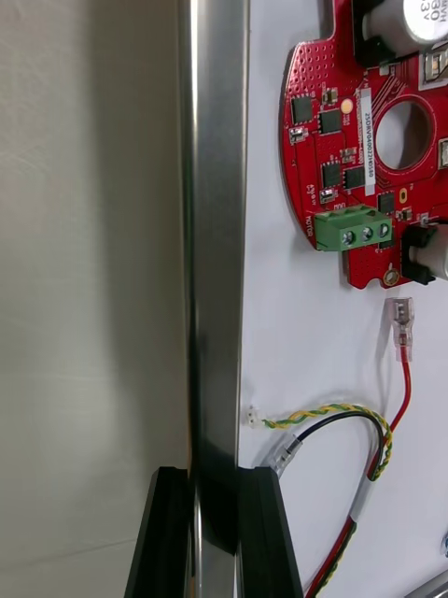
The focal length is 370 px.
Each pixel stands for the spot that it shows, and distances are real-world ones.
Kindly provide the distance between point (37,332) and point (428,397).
177 mm.
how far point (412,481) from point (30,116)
237 mm.
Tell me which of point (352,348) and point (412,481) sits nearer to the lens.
Point (352,348).
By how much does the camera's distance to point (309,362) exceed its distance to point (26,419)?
41 mm.
